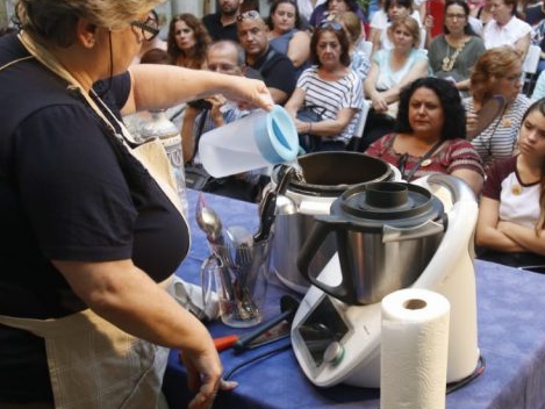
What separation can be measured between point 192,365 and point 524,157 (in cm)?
215

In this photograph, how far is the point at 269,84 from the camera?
5.48 meters

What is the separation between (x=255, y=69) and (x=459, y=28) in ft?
6.12

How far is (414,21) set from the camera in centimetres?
623

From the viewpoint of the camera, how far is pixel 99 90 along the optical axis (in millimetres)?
2030

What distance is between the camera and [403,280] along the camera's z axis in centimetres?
176

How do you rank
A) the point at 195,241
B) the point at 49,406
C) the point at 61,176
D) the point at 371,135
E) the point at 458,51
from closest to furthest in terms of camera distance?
the point at 61,176, the point at 49,406, the point at 195,241, the point at 371,135, the point at 458,51

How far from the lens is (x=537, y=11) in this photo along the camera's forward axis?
8410mm

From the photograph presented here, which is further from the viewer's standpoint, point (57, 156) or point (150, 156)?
point (150, 156)

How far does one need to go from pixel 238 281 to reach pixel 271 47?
14.8 feet

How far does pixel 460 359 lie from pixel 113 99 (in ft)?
3.26

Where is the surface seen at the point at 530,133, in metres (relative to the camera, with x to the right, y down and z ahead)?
(1.01, -0.28, 3.37)

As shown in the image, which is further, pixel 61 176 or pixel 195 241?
pixel 195 241

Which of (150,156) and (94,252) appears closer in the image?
(94,252)

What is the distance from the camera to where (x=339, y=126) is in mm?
5071

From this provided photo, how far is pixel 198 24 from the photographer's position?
5529mm

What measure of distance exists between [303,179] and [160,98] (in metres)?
0.43

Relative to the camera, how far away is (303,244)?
6.73 feet

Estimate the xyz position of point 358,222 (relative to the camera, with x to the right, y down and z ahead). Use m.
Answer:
(0.17, 0.04, 1.70)

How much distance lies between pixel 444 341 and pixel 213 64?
12.3ft

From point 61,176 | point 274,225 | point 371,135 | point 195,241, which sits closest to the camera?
point 61,176

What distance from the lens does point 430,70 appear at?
6.43 m

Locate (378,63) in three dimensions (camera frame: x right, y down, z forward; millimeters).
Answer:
(788, -1050, 6457)
